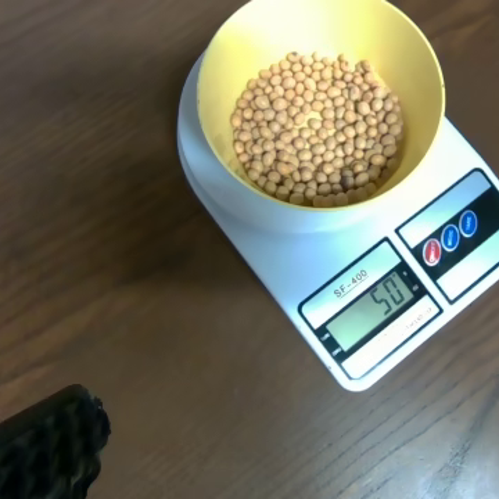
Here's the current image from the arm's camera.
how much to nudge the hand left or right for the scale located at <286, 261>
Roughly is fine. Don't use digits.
left: two centimetres
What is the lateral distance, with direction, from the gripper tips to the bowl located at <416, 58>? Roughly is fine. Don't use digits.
right: five centimetres
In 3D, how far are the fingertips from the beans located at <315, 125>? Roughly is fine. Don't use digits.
nineteen centimetres
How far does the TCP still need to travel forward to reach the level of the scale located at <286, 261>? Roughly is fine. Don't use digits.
sixteen centimetres
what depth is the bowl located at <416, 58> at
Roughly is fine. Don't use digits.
twenty-three centimetres
